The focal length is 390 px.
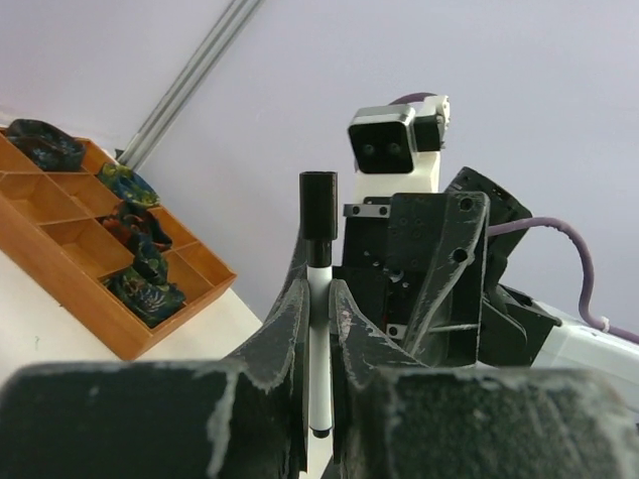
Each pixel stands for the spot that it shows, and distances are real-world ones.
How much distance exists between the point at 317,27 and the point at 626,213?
2.055 feet

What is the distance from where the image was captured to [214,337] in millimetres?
577

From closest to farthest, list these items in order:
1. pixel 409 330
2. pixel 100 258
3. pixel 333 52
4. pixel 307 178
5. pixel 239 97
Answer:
pixel 307 178
pixel 409 330
pixel 100 258
pixel 333 52
pixel 239 97

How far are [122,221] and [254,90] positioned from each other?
0.41 m

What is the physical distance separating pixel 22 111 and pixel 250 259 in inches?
17.52

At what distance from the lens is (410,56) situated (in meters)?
0.70

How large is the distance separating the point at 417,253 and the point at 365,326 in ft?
0.50

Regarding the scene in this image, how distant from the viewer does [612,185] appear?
61.9cm

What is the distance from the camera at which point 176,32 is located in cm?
72.8

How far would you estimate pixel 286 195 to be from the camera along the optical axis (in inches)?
30.20

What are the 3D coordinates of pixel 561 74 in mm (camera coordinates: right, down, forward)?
(401, -273, 635)

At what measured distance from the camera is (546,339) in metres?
0.31

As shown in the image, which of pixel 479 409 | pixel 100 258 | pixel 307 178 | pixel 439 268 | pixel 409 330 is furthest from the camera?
pixel 100 258

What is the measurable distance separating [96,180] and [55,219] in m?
0.10

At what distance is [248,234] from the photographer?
31.10 inches

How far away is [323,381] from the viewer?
5.90 inches

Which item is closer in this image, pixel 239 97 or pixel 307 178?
pixel 307 178

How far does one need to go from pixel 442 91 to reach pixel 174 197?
57.1cm

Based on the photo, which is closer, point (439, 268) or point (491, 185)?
point (439, 268)

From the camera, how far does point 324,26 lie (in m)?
0.74

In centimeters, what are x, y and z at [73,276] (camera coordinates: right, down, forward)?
(-26.1, 3.9, 41.8)

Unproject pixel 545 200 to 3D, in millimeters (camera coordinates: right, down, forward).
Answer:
(379, -66, 647)

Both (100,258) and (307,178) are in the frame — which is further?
(100,258)
